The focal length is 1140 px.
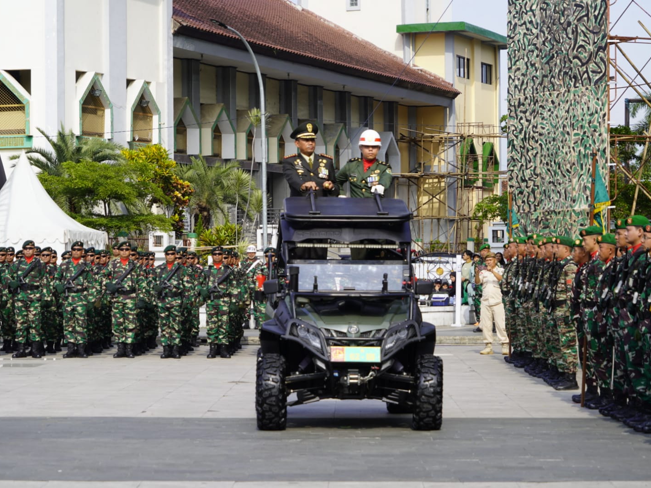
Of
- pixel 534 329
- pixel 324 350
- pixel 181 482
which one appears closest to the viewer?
pixel 181 482

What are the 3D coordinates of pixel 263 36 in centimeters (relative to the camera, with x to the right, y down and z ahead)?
(-284, -958, 5274)

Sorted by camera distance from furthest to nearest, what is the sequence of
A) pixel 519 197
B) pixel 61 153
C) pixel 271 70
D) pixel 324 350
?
pixel 271 70 > pixel 61 153 > pixel 519 197 > pixel 324 350

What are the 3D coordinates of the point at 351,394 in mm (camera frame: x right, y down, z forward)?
(242, 1424, 10805)

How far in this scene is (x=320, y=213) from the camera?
1195 cm

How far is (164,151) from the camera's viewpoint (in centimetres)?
3930

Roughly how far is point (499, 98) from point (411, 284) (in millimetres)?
66371

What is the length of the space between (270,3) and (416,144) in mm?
12533

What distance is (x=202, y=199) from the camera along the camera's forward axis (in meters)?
44.6

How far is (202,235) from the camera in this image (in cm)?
4133

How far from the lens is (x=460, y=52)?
2813 inches

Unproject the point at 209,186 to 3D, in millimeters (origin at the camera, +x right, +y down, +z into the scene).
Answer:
(-4512, -2247, 44303)

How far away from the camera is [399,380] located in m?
11.0

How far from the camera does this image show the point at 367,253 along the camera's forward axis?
1223cm

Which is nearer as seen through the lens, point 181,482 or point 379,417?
point 181,482

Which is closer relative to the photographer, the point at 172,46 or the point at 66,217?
the point at 66,217

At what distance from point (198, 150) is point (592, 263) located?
125ft

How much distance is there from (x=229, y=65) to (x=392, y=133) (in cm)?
1592

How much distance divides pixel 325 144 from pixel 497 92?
19640mm

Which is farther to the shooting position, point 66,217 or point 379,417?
point 66,217

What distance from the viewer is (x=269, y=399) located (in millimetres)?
10952

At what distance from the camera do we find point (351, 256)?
1214cm

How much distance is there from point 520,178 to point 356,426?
14167 mm
